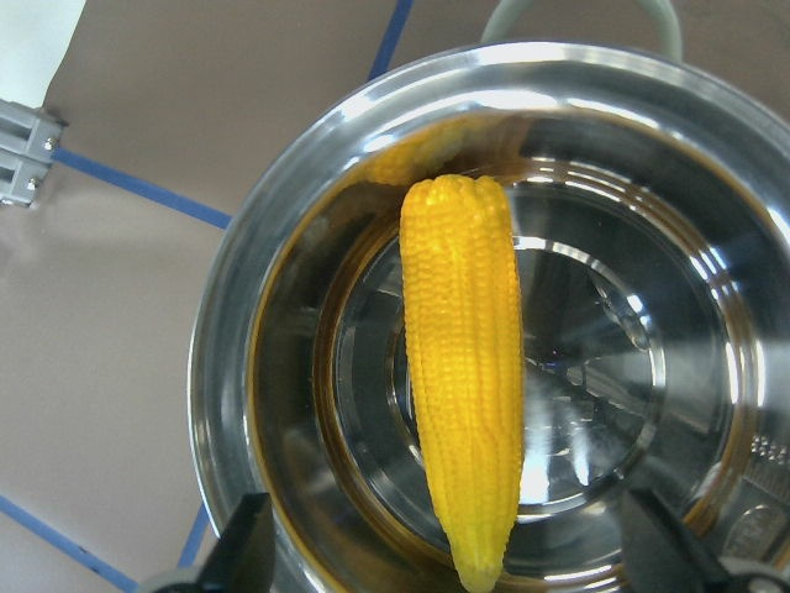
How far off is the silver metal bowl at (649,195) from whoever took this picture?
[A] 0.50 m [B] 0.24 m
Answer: [B]
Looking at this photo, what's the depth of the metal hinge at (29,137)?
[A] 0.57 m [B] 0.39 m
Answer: [B]
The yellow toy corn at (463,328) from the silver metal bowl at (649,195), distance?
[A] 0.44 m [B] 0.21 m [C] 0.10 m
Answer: [C]
